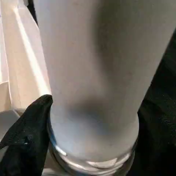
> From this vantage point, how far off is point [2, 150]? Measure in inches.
2.3 inches
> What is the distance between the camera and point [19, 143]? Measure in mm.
60 millimetres
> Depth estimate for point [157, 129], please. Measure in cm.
7.0 centimetres
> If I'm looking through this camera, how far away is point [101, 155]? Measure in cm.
7.3 centimetres
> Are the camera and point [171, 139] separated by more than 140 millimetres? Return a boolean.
false
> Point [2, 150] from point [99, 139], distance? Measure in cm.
4.2 centimetres
